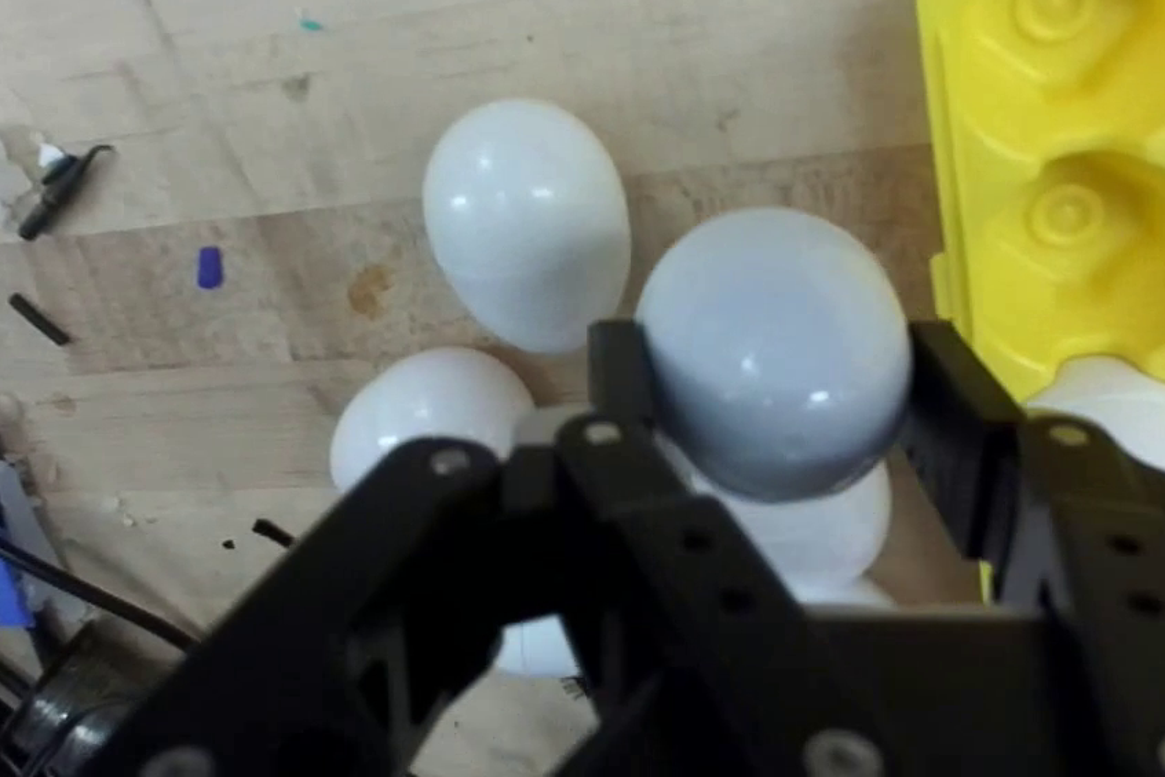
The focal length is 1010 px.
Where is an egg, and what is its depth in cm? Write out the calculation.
Location: (522, 189)
Endpoints: (488, 103), (571, 350)
Apparent size = sqrt((571 - 488)^2 + (350 - 103)^2) = 261 px
Actual size: about 6.0 cm
Distance from the camera = focal length * actual size / apparent size = 1010 * 6.0 / 261 = 23.2 cm
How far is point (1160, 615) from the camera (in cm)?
8.7
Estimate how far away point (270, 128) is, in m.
0.262
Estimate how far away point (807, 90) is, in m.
0.228
